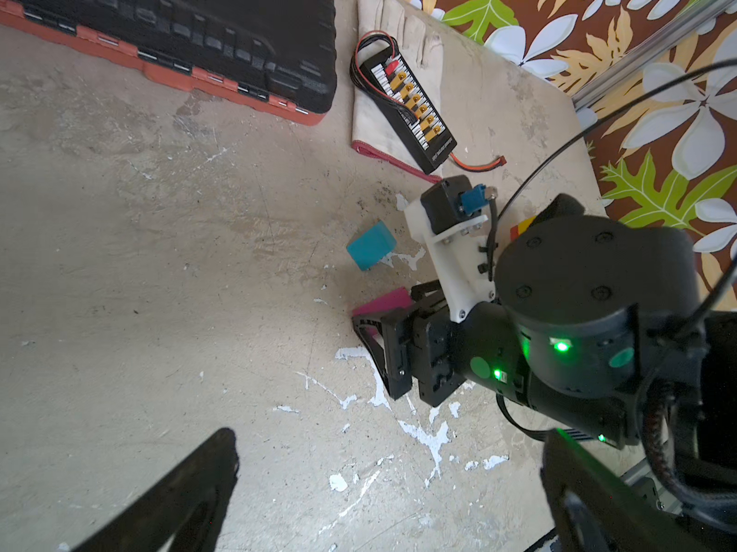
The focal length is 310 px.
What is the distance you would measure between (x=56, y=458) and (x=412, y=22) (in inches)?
22.05

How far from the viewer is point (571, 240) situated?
131 millimetres

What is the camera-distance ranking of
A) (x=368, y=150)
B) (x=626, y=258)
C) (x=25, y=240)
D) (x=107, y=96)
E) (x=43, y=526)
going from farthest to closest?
(x=368, y=150)
(x=107, y=96)
(x=25, y=240)
(x=43, y=526)
(x=626, y=258)

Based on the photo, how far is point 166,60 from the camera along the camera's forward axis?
249mm

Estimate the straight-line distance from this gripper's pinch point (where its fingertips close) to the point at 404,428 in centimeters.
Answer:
22.7

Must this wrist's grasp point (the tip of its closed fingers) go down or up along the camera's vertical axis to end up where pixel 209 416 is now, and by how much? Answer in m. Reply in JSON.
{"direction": "down", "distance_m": 0.045}

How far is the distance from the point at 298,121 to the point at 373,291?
180 millimetres

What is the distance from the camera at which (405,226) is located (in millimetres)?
364

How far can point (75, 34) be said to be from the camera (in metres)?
0.231

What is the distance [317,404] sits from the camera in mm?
271

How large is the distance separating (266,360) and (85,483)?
11.8 centimetres

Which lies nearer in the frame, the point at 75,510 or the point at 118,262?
the point at 75,510

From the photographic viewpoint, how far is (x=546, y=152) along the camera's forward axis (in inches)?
22.58

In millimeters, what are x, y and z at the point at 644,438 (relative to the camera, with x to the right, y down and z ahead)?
(111, 61, 117)

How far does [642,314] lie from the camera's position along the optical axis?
10.0 centimetres

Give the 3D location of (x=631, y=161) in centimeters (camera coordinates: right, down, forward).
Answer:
(59.6, -24.1, 65.5)

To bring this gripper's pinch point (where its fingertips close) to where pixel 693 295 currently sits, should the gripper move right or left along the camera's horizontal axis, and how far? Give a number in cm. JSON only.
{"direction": "right", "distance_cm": 10.6}

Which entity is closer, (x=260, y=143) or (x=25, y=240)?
(x=25, y=240)

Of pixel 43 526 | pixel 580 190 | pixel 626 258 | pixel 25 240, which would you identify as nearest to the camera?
pixel 626 258

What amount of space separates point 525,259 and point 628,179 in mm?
761

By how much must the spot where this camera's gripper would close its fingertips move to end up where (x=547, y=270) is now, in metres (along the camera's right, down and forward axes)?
(0.072, -0.052, 0.034)

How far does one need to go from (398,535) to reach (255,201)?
12.06 inches

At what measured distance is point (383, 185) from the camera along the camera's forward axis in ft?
1.188

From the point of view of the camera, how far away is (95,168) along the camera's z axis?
0.240 m

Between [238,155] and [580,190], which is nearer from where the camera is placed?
[238,155]

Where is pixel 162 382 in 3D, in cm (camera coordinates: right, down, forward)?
(-14.2, 6.9, 22.8)

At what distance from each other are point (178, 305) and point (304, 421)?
5.11 inches
